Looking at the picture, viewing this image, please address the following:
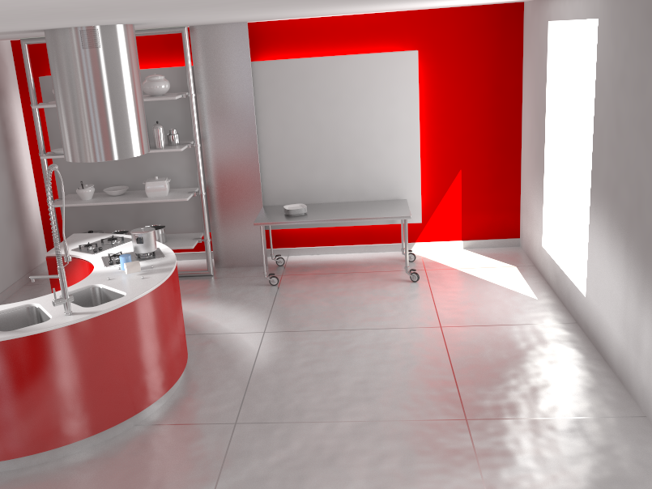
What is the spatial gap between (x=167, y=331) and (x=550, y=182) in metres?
3.95

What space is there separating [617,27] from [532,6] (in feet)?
8.01

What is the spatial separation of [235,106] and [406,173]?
6.34 ft

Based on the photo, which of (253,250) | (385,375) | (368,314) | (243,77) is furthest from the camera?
(253,250)

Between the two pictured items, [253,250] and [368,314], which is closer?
[368,314]

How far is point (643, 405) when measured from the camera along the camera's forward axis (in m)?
4.63

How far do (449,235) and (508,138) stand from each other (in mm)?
1225

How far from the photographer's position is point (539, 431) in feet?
14.7

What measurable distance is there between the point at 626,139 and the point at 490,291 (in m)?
2.43

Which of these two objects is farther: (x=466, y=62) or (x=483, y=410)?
(x=466, y=62)

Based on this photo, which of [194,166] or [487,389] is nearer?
[487,389]

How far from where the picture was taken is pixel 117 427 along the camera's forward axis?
4661 mm

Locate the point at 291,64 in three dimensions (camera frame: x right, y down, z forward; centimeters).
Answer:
(-36, -186, 738)

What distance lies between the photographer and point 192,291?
730cm

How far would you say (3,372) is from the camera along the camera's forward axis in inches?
163

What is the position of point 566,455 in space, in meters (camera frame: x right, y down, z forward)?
(1.39, 1.22, 4.23)

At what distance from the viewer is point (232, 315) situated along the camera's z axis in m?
6.60

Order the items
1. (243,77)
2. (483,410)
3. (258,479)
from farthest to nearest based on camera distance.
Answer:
1. (243,77)
2. (483,410)
3. (258,479)

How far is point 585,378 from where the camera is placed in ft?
16.7

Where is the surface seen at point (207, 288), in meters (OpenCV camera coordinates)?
(-1.22, 0.45, 7.34)

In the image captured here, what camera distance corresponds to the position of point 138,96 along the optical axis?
529 centimetres

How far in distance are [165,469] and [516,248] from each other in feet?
16.5

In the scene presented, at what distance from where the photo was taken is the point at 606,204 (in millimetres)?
5163
